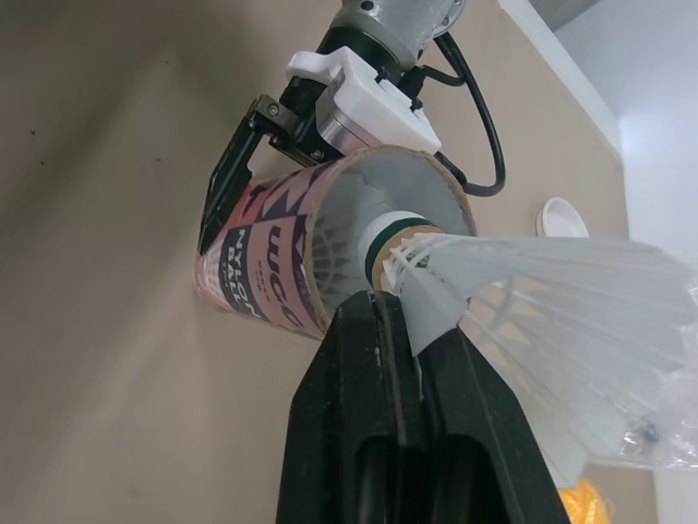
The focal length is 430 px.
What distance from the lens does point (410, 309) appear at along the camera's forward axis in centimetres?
7.6

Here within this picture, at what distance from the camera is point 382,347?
0.068 m

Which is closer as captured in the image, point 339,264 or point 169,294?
point 339,264

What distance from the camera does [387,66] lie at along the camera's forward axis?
20.4 cm

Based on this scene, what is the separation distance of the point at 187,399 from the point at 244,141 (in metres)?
0.137

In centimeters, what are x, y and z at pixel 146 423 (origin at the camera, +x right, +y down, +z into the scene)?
(-10.2, 8.0, 20.9)

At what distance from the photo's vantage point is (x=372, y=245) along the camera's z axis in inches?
4.39

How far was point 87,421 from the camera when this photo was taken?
194 mm

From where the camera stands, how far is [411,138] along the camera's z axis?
0.175 metres

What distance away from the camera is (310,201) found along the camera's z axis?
11.7 centimetres

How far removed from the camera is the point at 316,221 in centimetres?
12.1

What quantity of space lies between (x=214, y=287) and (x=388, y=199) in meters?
0.114

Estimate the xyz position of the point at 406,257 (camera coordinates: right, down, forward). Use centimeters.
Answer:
(1.2, -0.1, 9.2)

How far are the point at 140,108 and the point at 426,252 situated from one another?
223 millimetres

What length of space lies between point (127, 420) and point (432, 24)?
24.4 centimetres

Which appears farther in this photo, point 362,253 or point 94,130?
point 94,130

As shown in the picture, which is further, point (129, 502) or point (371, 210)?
point (129, 502)

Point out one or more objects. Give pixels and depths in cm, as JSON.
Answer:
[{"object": "shared tube", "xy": [273, 262], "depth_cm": 13.5}]
